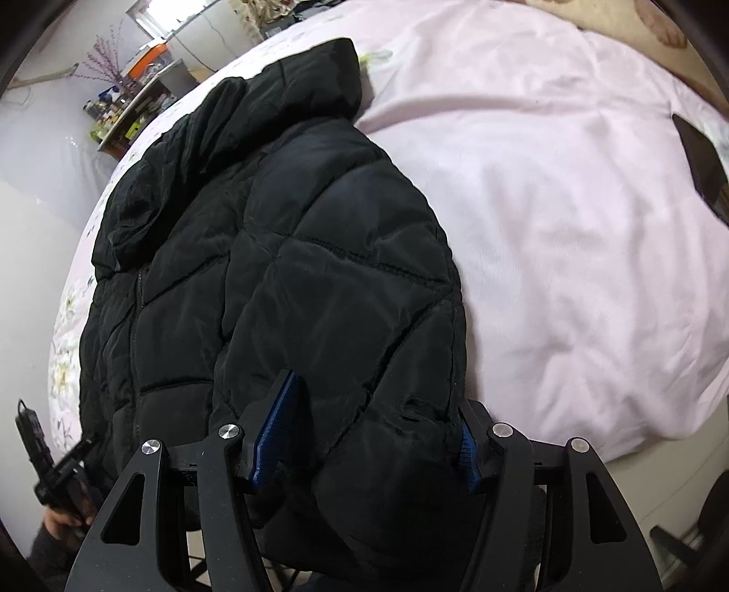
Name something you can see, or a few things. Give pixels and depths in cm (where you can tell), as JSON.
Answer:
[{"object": "cluttered shelf", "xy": [132, 105]}, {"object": "bedspread", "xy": [569, 227], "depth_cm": 12.0}]

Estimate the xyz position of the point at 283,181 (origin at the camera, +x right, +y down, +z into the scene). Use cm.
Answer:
(-5.0, -7.9, 16.2)

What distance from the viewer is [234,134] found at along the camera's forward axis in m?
0.218

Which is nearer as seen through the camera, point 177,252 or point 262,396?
point 262,396

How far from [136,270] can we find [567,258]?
0.389 meters

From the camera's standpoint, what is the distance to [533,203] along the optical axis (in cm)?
13.1

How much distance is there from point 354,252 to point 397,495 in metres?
0.092

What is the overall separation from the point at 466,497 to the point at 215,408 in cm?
13.0

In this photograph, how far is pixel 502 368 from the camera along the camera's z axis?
116 millimetres

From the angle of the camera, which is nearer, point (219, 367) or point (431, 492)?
point (431, 492)

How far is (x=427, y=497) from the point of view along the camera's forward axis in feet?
0.239

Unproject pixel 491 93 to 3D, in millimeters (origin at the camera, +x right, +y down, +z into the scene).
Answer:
(112, -183, 172)

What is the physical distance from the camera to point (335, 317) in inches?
4.19

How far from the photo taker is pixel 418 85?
0.657 ft

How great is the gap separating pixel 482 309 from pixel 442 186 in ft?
0.271

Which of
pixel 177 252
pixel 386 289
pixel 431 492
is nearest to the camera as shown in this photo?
pixel 431 492

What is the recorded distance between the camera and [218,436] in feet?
0.225

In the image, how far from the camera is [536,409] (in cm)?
10.6
